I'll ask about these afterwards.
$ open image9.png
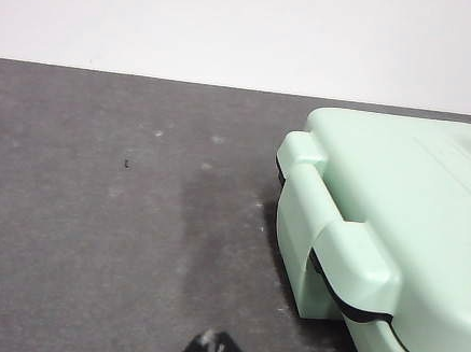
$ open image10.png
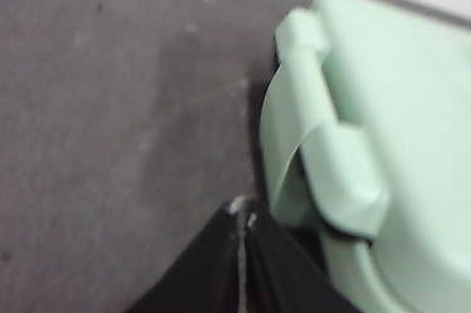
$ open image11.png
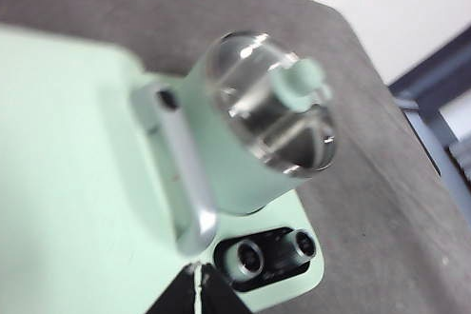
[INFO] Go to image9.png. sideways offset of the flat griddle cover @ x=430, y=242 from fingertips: 0.104 m right
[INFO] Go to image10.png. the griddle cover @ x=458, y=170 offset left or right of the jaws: 0.096 m right
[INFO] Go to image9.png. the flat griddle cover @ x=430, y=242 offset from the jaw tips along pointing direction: 0.113 m
